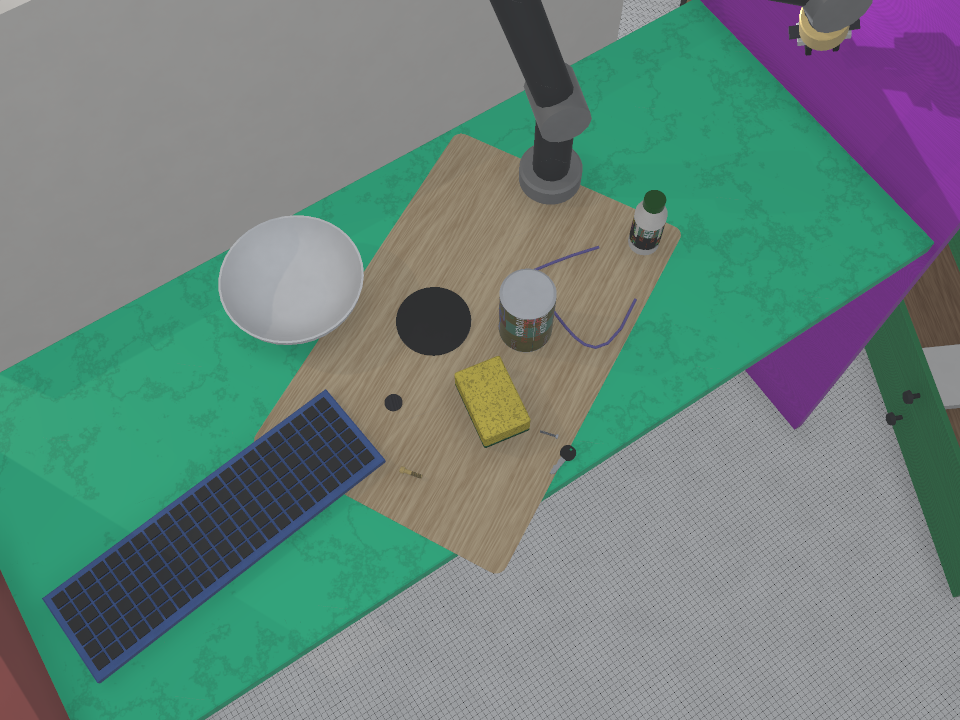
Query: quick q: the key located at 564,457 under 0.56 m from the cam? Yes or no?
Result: no
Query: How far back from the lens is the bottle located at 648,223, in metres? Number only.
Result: 1.39
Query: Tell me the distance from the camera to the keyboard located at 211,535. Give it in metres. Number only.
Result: 1.29
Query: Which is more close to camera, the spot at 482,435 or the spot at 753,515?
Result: spot at 482,435
